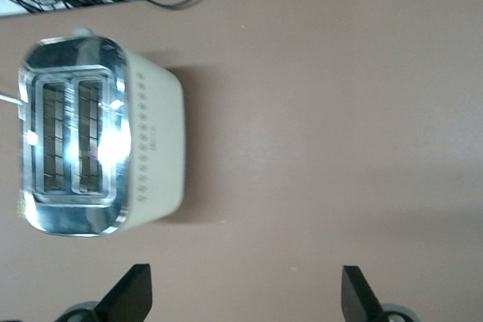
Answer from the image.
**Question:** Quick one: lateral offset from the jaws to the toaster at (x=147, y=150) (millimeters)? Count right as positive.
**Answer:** -147

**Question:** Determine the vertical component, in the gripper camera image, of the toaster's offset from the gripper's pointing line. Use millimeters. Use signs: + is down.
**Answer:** -54

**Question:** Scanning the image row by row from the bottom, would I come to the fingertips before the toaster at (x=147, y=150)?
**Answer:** yes

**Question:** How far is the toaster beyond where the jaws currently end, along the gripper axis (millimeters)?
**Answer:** 267

